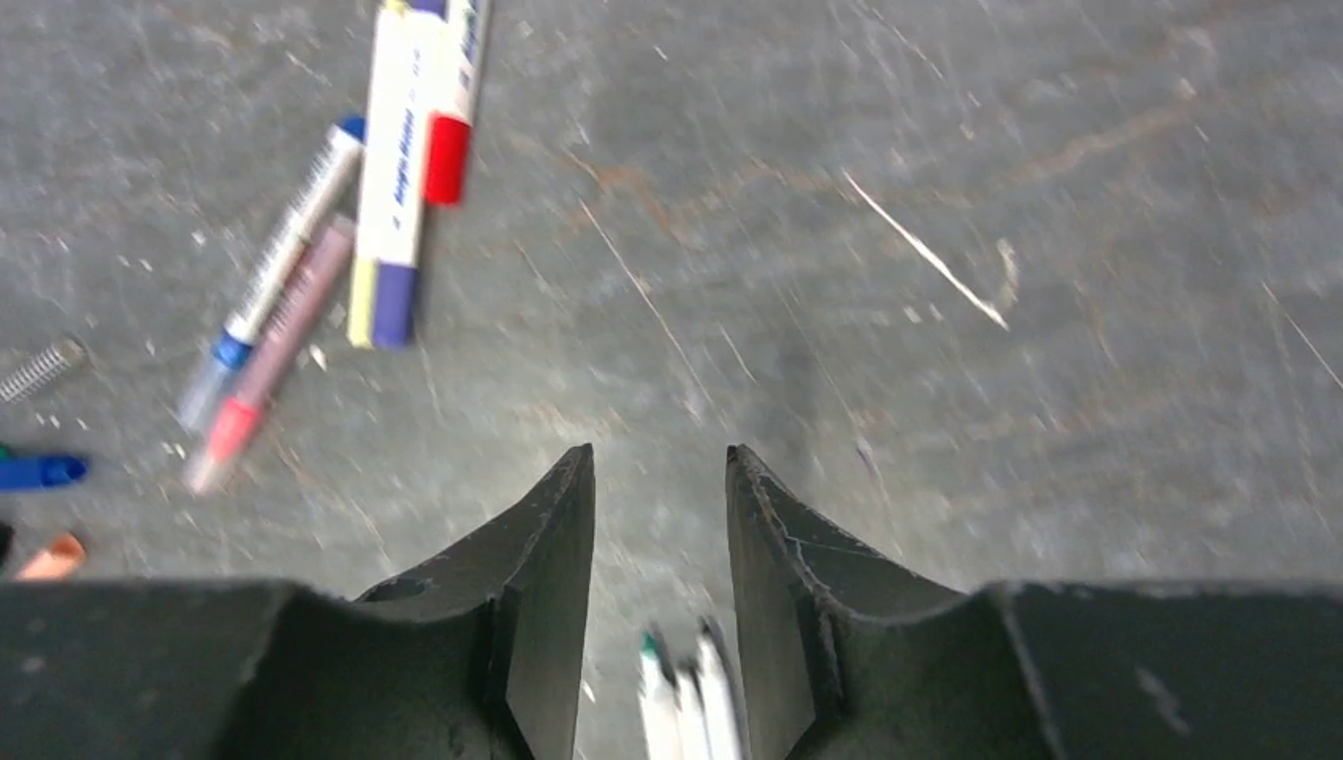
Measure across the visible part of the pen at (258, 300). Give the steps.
Real size ≈ 13.9 cm
Opposite edges: (188, 428), (359, 118)
Apparent size = √((359 - 188)² + (428 - 118)²) = 354 px
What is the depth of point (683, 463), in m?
0.234
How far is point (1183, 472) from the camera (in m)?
0.207
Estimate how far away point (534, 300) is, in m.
0.242
